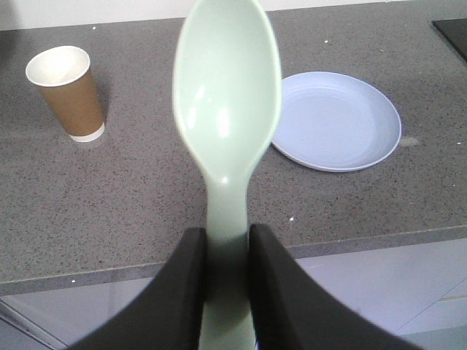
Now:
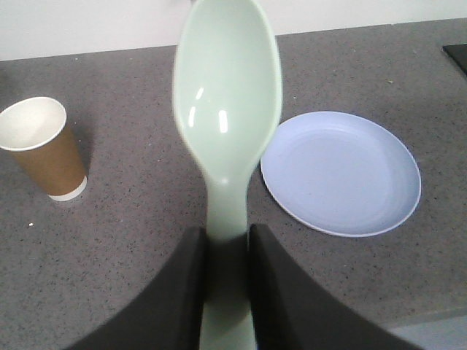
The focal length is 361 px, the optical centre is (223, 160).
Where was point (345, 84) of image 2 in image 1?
[339, 52]
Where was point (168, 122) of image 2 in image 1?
hidden
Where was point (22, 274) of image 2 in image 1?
[49, 198]
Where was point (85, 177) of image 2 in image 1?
[103, 124]
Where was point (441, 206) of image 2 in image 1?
[419, 152]
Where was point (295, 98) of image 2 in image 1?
[293, 63]
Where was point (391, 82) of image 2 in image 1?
[382, 50]
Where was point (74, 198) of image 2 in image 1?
[93, 140]
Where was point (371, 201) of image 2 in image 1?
[357, 146]
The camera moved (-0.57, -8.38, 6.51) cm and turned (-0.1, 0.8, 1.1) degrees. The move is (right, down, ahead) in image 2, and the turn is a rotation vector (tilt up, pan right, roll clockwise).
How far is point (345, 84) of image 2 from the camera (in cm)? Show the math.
Match in image 1: (339, 52)
Lens distortion: small
With the camera's turn undone = (339, 52) rotated by (0.1, -0.8, -1.1) degrees = (331, 50)
Disparity in y = 50 - 84 = -34 px
Pixels from centre = 50 - 160 = -110 px
Depth = (focal length · move down - pixels from centre · move ahead) / disparity = (361 · (-8.38) - (-110) · 6.51) / (-34) = (-3025.18 - (-716.1)) / (-34) = -2309.08 / (-34) = 67.9 cm
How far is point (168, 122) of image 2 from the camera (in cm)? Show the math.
Match in image 1: hidden, so can't triangulate
Depth by eye ≈ 61.7 cm
